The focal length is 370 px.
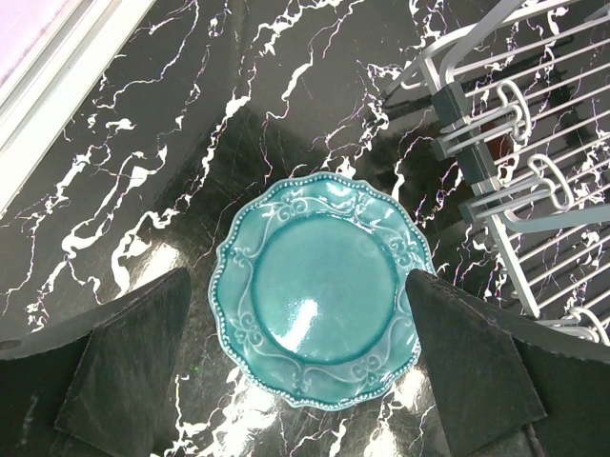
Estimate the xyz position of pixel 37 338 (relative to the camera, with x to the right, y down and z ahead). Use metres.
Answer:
(-0.057, 0.023, 0.078)

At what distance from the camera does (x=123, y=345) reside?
0.301 feet

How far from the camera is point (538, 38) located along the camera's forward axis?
1.432 ft

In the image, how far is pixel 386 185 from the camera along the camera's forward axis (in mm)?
374

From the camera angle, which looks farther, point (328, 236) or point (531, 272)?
point (531, 272)

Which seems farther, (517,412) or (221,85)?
(221,85)

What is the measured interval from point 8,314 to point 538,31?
614 mm

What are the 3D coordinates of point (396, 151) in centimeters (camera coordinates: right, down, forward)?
(9.3, -8.2, 38.0)

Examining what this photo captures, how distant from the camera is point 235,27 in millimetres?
357

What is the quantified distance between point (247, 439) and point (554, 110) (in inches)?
18.83

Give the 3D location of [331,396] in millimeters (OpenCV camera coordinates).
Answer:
(21, 142, 320)

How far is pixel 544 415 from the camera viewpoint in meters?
0.068

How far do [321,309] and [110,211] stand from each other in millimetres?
204

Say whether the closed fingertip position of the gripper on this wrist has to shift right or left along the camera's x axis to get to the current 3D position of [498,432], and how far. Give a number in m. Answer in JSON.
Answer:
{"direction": "right", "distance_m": 0.045}

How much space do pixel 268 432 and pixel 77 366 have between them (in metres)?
0.294

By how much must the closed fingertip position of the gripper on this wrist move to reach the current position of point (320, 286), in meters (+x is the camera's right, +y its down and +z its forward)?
(0.015, 0.030, 0.194)

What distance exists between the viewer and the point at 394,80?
0.389 meters

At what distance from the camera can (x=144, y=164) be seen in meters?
0.325

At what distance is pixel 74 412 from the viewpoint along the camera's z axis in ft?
0.237

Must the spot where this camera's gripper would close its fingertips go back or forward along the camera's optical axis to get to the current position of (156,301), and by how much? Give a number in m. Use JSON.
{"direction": "back", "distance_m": 0.036}

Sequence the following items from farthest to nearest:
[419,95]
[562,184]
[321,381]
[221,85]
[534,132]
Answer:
1. [534,132]
2. [419,95]
3. [221,85]
4. [321,381]
5. [562,184]

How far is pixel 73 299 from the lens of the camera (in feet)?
0.992

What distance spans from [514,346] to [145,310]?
0.093 metres

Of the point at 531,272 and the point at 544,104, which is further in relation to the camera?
the point at 544,104

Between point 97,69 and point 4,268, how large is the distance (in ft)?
0.610

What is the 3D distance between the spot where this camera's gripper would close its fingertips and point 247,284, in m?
0.181

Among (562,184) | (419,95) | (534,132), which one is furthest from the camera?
(534,132)
